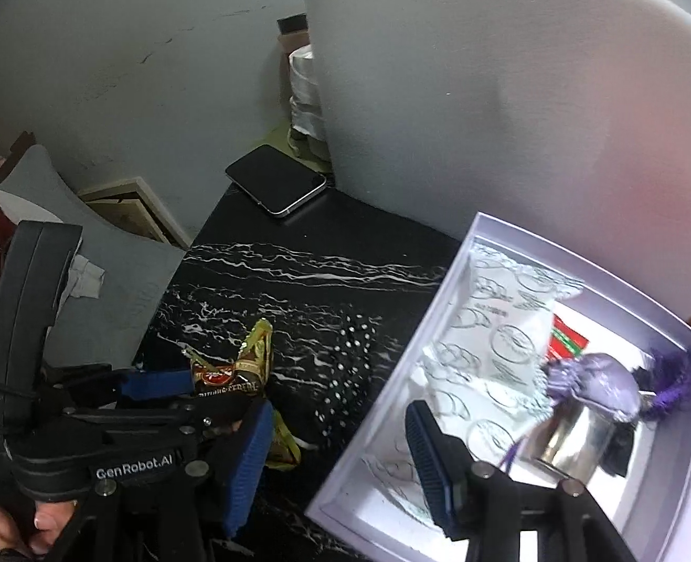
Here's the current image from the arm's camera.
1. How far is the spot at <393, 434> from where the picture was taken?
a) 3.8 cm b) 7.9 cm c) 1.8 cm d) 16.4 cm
d
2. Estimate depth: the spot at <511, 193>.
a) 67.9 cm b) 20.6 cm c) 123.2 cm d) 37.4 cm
b
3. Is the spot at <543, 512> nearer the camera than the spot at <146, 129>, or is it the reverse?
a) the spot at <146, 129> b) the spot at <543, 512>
b
